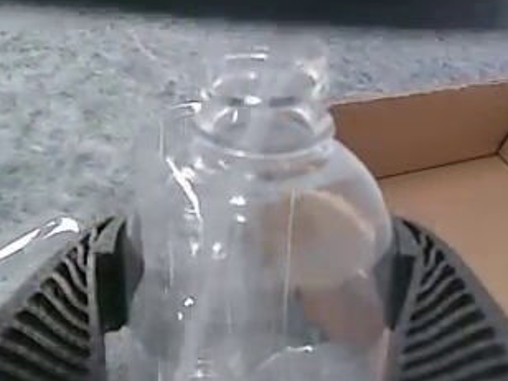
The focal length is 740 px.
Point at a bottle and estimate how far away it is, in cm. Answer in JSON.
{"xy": [261, 226], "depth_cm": 11.5}
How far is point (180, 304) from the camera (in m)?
0.117
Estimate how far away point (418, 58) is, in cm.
45.7
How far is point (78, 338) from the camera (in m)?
0.098
